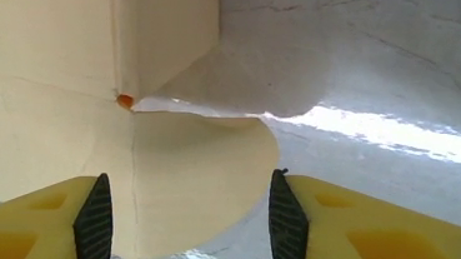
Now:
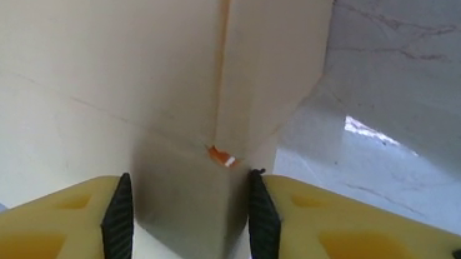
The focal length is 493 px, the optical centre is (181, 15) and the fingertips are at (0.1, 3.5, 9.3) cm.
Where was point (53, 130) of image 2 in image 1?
[0, 104]
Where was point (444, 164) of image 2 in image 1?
[312, 93]
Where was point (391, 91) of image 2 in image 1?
[267, 40]
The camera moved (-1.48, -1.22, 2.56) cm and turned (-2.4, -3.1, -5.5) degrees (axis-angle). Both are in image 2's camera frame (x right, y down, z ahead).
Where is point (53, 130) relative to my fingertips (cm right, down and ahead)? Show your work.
Match in image 1: (0, 104)
Lens distortion: small
Corrected for the turn = (0, 104) rotated by (2.4, 3.1, 5.5) degrees = (24, 65)
Disparity in y = 65 - 130 = -65 px
Pixels from centre = 65 - 15 = 50 px
Depth = (focal length * move down - pixels from centre * move ahead) / disparity = (493 * (-1.22) - 50 * 2.56) / (-65) = (-601.46 - 128) / (-65) = -729.46 / (-65) = 11.2 cm
Right of the camera = (x - centre x) * depth / focal length = (53 - 181) * 11.2 / 493 = -2.9 cm
Down from the camera = (y - centre y) * depth / focal length = (130 - 15) * 11.2 / 493 = 2.6 cm
Offset = (right, down, depth) - fingertips = (-2.9, 2.6, 11.2) - (0.1, 3.5, 9.3) = (-3.0, -0.9, 1.9) cm
Between the fingers? no
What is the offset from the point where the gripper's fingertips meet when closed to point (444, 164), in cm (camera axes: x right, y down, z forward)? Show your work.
Match in image 1: (312, 93)
Lens distortion: small
Corrected for the turn = (312, 93) rotated by (2.4, 3.1, 5.5) degrees = (333, 87)
Disparity in x = 333 - 444 = -111 px
Pixels from centre = 333 - 181 = 152 px
Depth = (focal length * move right - pixels from centre * move ahead) / disparity = (493 * (-1.48) - 152 * 2.56) / (-111) = (-729.64 - 389.12) / (-111) = -1118.76 / (-111) = 10.1 cm
Right of the camera = (x - centre x) * depth / focal length = (444 - 181) * 10.1 / 493 = 5.4 cm
Down from the camera = (y - centre y) * depth / focal length = (164 - 15) * 10.1 / 493 = 3.1 cm
Offset = (right, down, depth) - fingertips = (5.4, 3.1, 10.1) - (0.1, 3.5, 9.3) = (5.3, -0.4, 0.8) cm
Between the fingers? no
